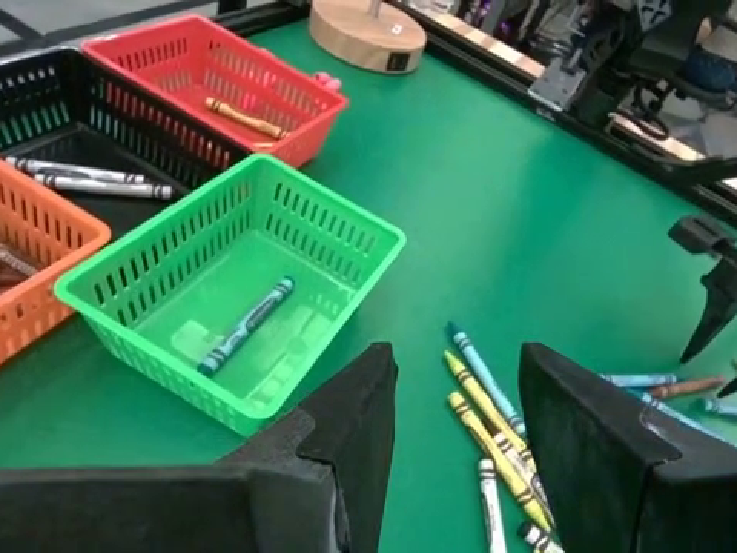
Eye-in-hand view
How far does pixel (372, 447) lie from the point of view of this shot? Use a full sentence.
Pixel (372, 447) appears at a camera distance of 3.1 in.
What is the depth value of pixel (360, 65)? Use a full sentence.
The distance between the lens and pixel (360, 65) is 22.4 in.
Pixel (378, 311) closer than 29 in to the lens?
Yes.
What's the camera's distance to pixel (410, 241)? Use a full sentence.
From the viewpoint of this photo, pixel (410, 241) is 15.7 in away.
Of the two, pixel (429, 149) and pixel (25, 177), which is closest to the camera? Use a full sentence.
Depth-wise, of pixel (429, 149) and pixel (25, 177), the nearer is pixel (25, 177).
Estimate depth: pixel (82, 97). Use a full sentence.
The depth of pixel (82, 97) is 14.3 in.
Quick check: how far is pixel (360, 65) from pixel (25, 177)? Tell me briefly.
Straight-line distance, pixel (360, 65) to pixel (25, 177): 15.6 in.
